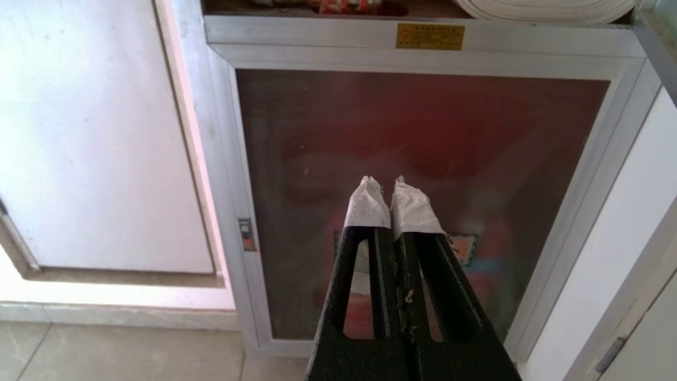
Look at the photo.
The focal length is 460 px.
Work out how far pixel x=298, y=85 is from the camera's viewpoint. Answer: Around 69 cm.
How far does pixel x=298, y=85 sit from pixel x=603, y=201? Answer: Around 56 cm.
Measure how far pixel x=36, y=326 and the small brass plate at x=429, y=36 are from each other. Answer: Around 140 cm.
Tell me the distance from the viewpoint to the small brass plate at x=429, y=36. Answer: Around 63 cm.
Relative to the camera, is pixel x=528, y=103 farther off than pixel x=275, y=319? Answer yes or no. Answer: No.
